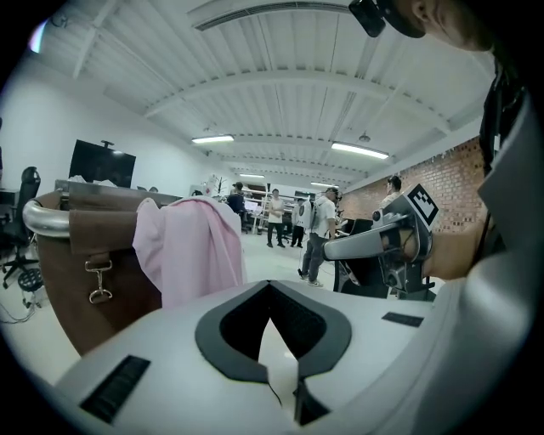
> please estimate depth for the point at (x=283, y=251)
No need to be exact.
3.4 metres
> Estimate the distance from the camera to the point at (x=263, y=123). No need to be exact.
2.4 metres
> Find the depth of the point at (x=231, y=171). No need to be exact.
5.6 metres
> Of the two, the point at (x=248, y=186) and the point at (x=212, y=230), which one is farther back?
the point at (x=248, y=186)
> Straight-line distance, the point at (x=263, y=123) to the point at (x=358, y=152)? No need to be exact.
2.1 metres
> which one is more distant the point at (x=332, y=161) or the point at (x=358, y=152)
the point at (x=332, y=161)
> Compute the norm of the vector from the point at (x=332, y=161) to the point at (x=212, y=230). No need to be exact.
4.5 metres
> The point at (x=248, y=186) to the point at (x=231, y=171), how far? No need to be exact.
1.1 metres
